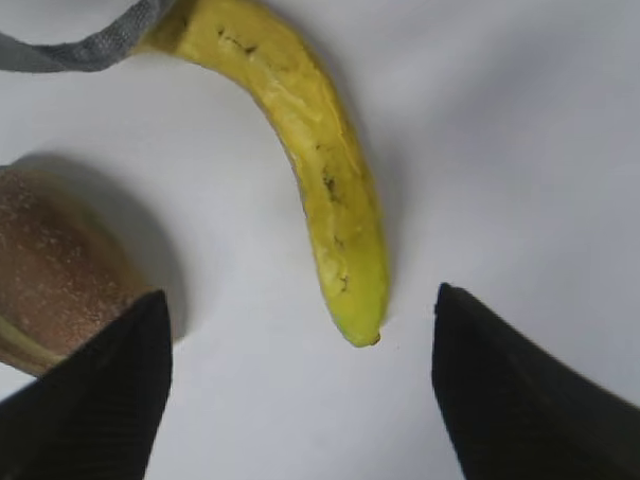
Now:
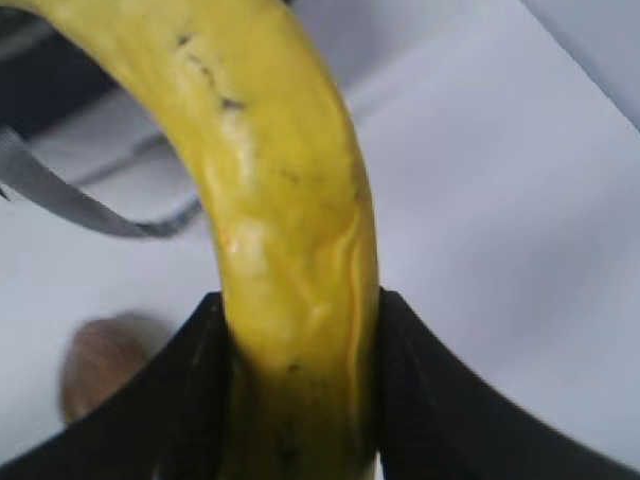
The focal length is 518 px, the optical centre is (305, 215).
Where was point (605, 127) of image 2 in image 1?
out of view
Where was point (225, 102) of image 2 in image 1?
moved
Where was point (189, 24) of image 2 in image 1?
moved
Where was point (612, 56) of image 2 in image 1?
out of view
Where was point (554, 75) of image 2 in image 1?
out of view
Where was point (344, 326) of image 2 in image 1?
moved
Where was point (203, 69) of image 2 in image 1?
moved
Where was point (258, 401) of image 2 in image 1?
moved
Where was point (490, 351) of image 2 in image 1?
[549, 205]
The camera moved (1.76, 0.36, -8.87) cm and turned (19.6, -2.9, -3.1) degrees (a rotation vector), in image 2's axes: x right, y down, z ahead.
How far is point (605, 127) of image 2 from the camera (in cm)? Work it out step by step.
Match in image 1: out of view, so can't triangulate
Depth ≈ 37.1 cm
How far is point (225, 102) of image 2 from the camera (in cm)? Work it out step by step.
Match in image 1: it moved, so can't triangulate
Depth ≈ 9.0 cm
